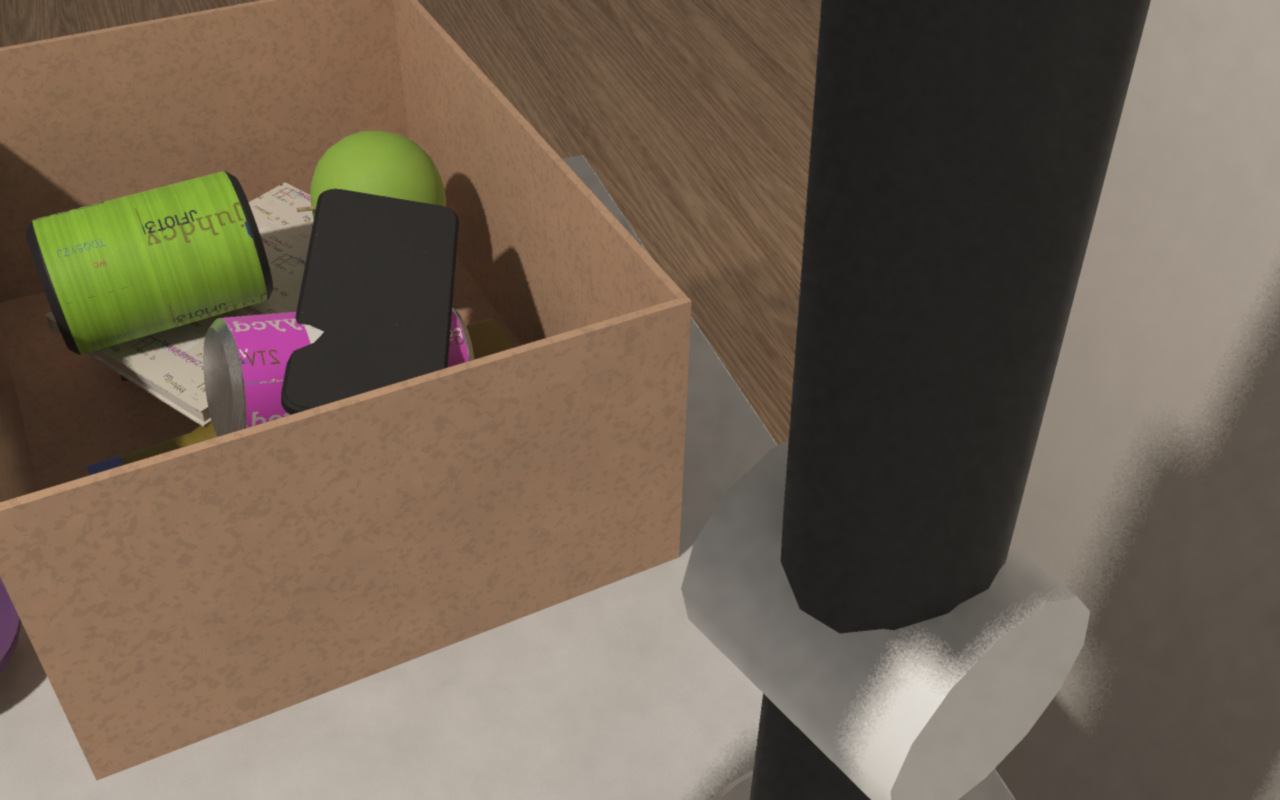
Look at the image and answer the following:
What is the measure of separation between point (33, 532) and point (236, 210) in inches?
9.69

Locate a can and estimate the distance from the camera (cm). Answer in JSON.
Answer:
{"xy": [150, 261], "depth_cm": 66.1}

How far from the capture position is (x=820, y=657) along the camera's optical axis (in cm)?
36.9

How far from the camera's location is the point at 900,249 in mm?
274

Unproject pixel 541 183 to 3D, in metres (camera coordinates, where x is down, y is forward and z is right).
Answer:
(-0.117, 0.692, -0.053)

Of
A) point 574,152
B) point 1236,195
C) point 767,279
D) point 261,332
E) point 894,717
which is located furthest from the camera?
point 574,152

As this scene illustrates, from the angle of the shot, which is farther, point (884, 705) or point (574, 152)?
point (574, 152)

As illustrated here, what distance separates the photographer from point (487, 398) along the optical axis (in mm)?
551

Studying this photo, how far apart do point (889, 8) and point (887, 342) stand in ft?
0.258

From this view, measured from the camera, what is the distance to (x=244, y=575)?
546 millimetres

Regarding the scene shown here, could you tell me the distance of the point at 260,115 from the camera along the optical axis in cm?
85.0

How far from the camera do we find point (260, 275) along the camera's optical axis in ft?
2.259

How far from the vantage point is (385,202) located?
68.7 centimetres

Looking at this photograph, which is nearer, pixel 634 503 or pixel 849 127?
pixel 849 127

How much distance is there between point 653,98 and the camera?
2.383m

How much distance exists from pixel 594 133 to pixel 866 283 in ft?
6.722

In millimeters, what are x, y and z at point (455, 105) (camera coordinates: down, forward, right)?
(-182, 790, -114)

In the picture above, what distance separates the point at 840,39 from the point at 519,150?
466mm
